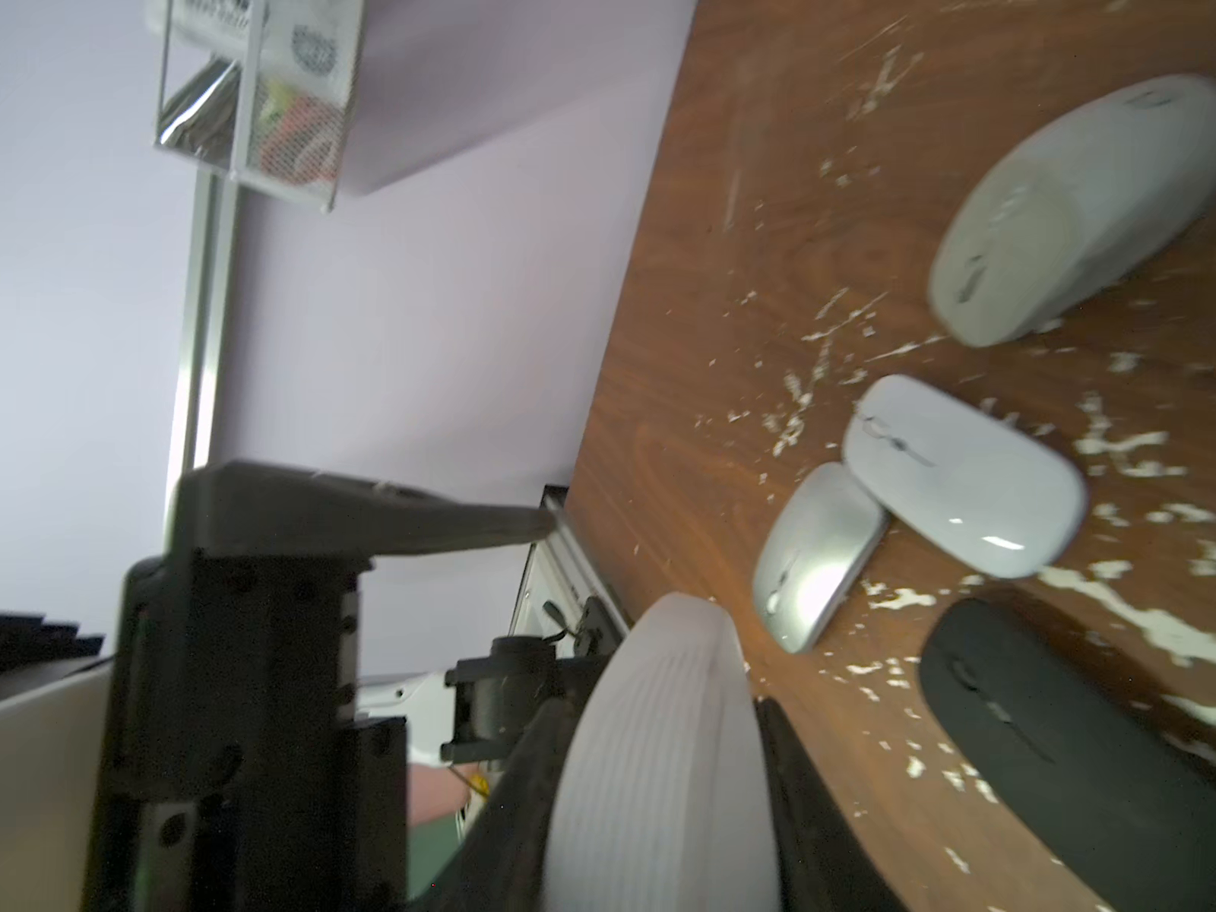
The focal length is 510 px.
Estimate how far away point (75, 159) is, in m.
0.415
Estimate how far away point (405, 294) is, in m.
0.542
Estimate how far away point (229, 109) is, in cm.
35.0
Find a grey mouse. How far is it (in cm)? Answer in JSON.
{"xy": [828, 527], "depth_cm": 28.0}
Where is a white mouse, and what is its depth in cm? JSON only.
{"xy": [1097, 191], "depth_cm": 18.3}
